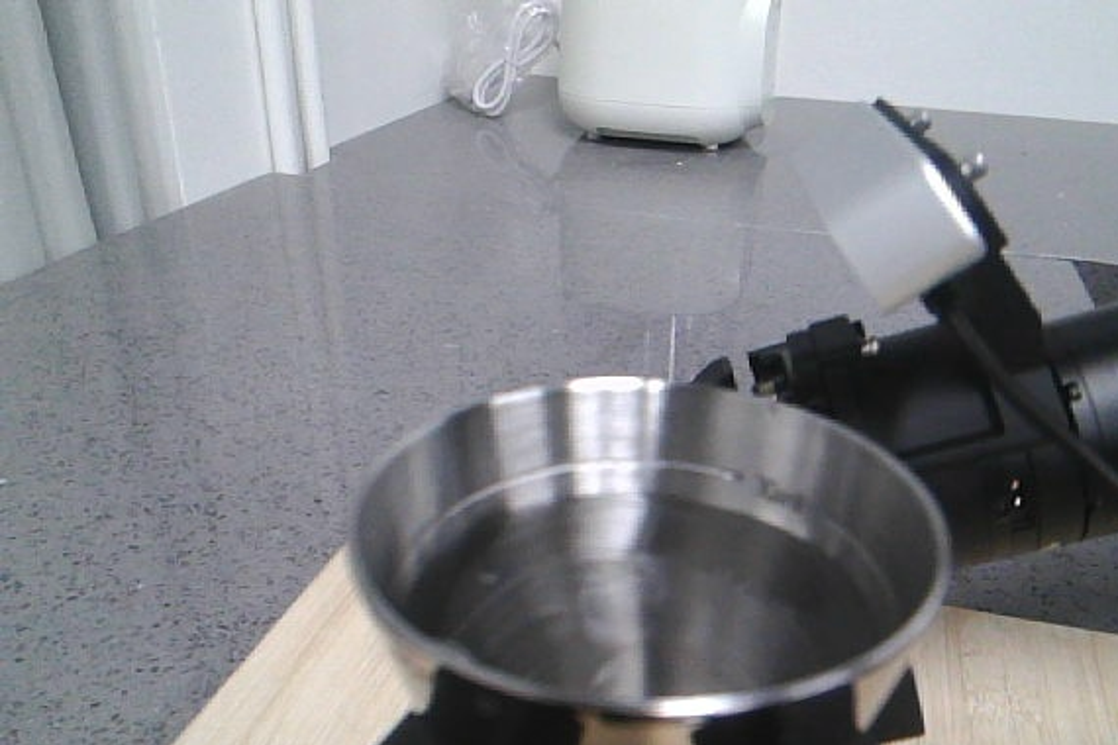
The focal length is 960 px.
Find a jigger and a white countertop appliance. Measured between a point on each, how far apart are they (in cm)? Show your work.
Jigger: at (646, 591), depth ~ 9.9 cm
White countertop appliance: at (665, 67), depth ~ 89.7 cm
Gap in the image plane ~ 35.4 cm
Depth gap = 89.7 - 9.9 = 79.8 cm
Distance = sqrt(gap in the image plane**2 + depth gap**2) = sqrt(35.4**2 + 79.8**2) = 87.3 cm
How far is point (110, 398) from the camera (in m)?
0.444
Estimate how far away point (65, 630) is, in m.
0.307
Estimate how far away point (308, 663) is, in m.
0.272
